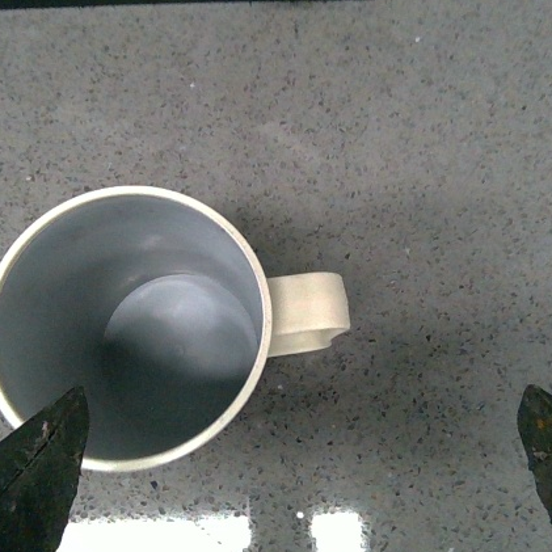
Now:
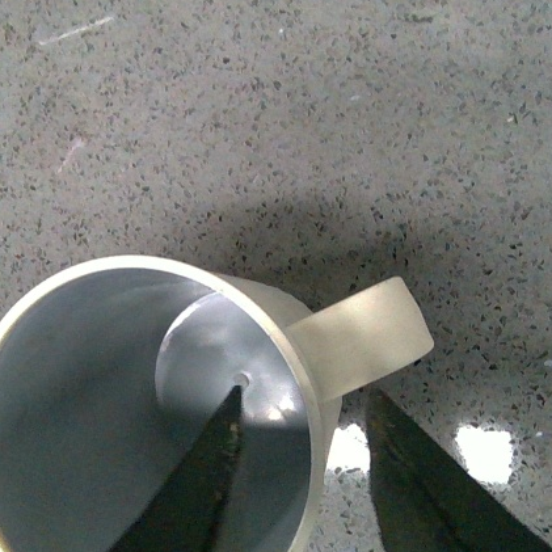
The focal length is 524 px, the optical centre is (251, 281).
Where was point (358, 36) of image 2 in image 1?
out of view
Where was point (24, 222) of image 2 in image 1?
out of view
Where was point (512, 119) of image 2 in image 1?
[27, 179]
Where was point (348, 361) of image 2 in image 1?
moved
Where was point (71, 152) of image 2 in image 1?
out of view
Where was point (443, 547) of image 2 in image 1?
on the gripper
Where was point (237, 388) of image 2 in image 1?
on the gripper
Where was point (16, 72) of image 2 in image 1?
out of view
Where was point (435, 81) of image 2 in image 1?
out of view
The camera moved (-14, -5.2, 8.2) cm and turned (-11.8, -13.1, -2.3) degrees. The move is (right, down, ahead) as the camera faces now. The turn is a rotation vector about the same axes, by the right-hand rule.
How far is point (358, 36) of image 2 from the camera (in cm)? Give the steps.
Match in image 1: out of view, so can't triangulate
Depth by eye ≈ 19.4 cm
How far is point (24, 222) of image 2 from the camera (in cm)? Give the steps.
Match in image 1: out of view, so can't triangulate
Depth by eye ≈ 22.6 cm
